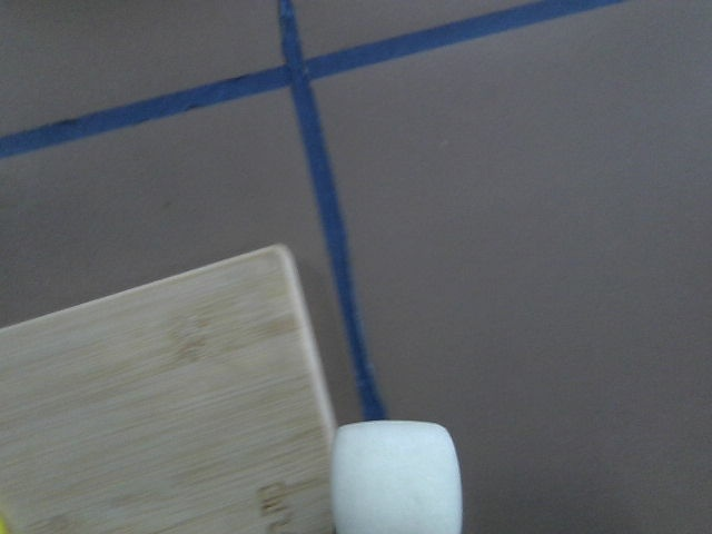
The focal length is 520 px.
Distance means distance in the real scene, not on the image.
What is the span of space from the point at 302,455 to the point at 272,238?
0.290 feet

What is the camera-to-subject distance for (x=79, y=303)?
0.214 metres

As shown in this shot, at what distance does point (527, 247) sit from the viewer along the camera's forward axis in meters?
0.223

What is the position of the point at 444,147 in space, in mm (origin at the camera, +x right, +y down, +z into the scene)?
(39, -54, 229)

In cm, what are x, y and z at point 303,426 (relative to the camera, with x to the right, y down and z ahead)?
(-2.0, 5.9, 19.3)

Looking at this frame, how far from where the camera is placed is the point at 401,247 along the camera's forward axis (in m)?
0.221

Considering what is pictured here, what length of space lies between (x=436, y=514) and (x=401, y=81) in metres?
0.179

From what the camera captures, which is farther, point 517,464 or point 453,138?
point 453,138

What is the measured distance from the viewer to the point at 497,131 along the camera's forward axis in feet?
0.755

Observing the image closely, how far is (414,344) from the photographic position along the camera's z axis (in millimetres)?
215

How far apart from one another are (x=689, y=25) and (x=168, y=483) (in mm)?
301

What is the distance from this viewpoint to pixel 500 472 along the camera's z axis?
20.8 centimetres

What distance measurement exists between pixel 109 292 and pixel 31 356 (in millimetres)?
37

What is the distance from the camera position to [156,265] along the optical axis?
0.713ft

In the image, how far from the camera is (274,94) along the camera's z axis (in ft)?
0.758

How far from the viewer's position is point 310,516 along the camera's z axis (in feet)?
0.621

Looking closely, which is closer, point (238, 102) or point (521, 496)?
point (521, 496)

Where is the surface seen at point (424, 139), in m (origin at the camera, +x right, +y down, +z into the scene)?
(0.030, -0.058, 0.229)

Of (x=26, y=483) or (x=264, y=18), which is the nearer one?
(x=26, y=483)

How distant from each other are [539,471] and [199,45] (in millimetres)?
235

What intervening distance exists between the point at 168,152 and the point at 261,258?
0.069 meters
